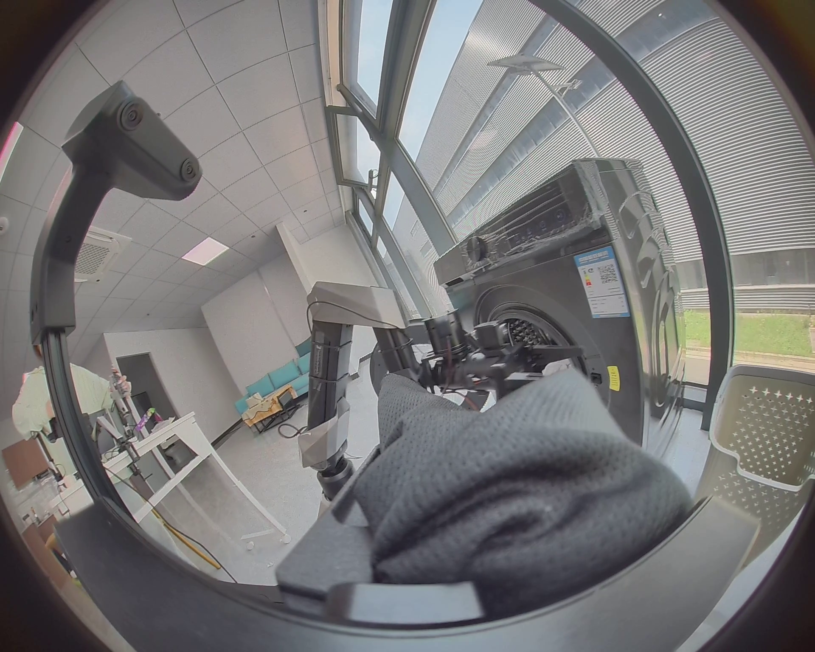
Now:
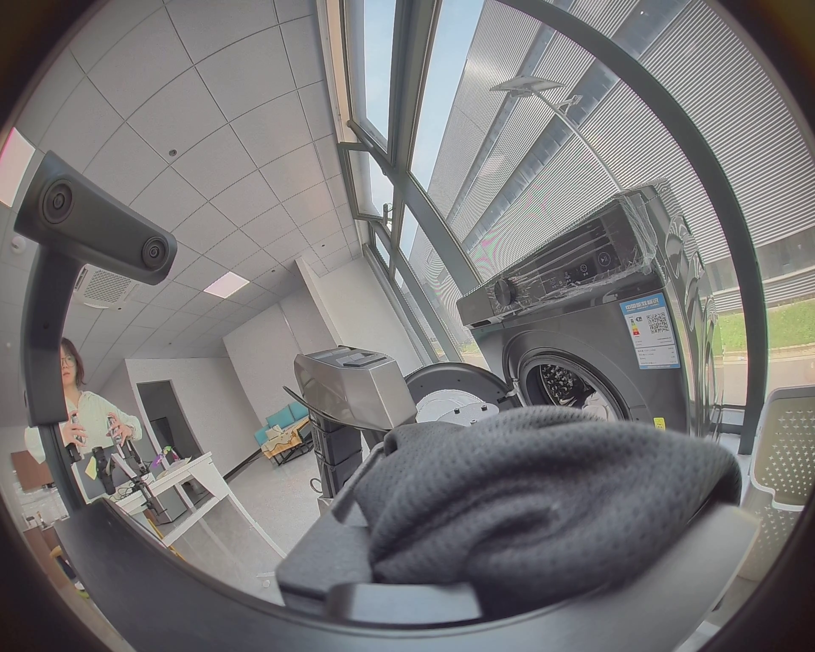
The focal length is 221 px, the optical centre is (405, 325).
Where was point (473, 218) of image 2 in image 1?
[460, 192]
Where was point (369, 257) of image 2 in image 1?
[352, 224]
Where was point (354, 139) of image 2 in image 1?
[343, 103]
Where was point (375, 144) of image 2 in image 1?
[363, 109]
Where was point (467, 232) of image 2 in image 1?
[453, 206]
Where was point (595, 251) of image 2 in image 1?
[552, 209]
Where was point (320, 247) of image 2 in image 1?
[302, 213]
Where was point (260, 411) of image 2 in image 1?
[240, 381]
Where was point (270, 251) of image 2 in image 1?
[250, 216]
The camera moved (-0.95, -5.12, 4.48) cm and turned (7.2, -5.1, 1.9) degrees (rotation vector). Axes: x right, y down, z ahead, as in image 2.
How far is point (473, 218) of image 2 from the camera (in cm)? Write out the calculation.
Same point in image 1: (460, 192)
Lens distortion: too large to triangulate
Depth ≈ 130.4 cm
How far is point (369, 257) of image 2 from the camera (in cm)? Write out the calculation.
Same point in image 1: (352, 224)
Lens distortion: small
Corrected for the turn = (352, 224) rotated by (-7.2, 5.1, -1.9) degrees = (372, 259)
Parallax in x = 372 - 369 = 3 px, too small to triangulate
Depth ≈ 447.8 cm
